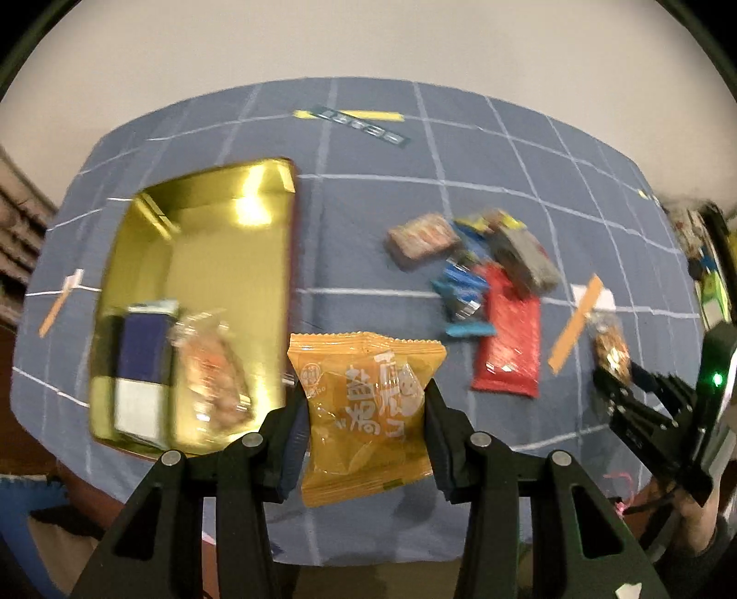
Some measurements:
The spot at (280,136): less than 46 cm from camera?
Yes

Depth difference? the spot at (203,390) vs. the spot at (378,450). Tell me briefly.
Something like 7.2 cm.

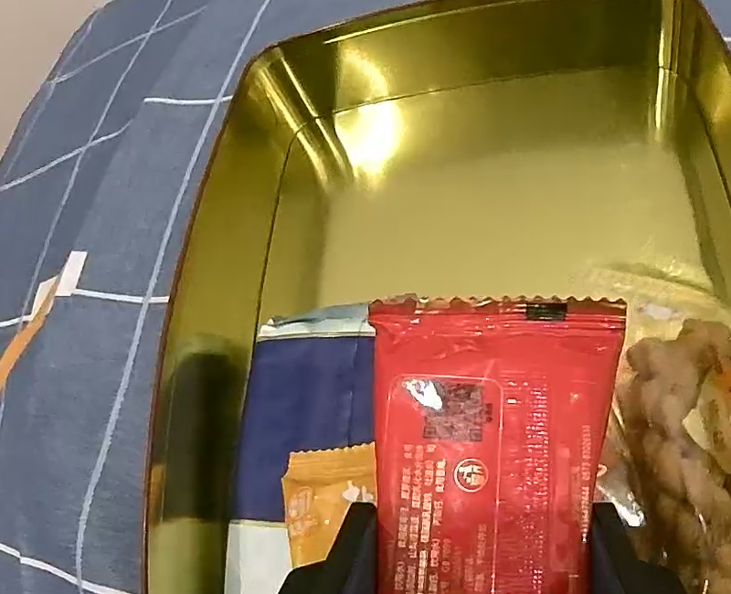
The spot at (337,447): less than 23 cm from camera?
Yes

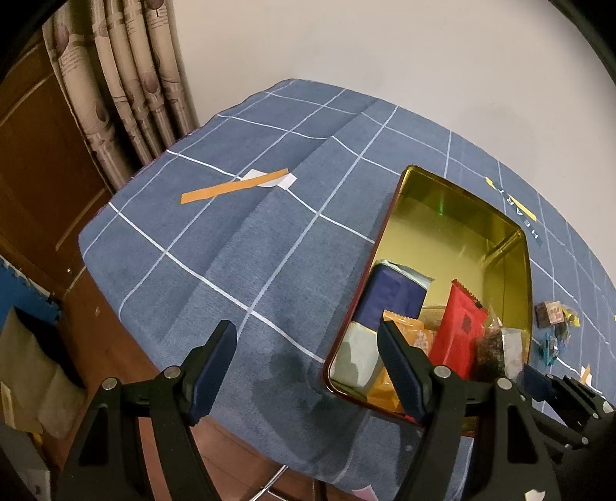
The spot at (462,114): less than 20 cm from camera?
No

